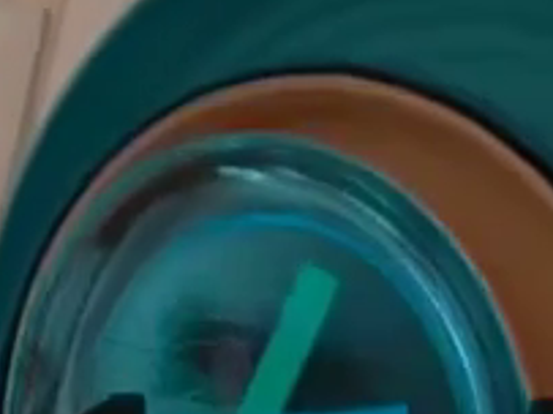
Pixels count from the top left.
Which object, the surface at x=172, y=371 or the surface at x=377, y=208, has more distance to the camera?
The surface at x=172, y=371.
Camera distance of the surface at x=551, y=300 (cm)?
17.0 centimeters.
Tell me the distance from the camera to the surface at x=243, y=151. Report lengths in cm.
21.6 centimeters.
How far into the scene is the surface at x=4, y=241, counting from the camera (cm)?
27.8 centimeters.
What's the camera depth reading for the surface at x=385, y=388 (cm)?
19.3 centimeters.
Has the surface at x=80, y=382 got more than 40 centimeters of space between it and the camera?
No.
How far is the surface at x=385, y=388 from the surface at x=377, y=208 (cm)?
4.0 centimeters.
